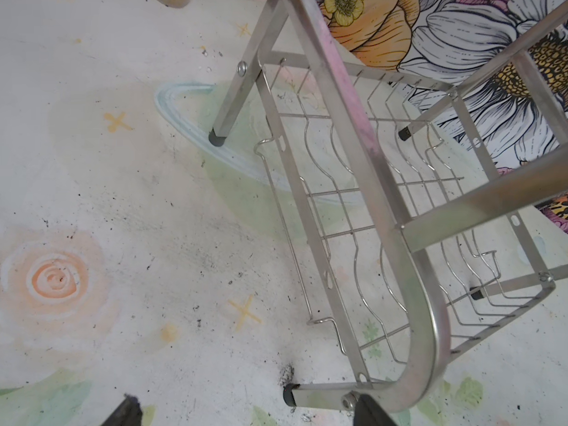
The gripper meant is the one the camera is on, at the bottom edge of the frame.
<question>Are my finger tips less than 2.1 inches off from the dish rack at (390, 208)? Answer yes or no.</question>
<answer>No.</answer>
